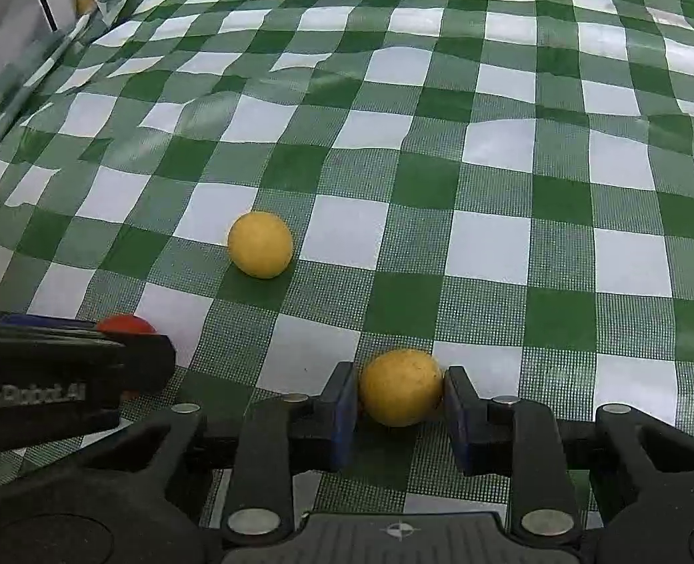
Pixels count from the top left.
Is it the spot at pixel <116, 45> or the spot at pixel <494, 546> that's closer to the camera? The spot at pixel <494, 546> is closest.
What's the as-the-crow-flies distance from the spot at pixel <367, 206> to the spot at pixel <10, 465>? Best guess: 19.3 cm.
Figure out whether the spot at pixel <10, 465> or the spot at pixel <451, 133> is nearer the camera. The spot at pixel <10, 465> is closer.
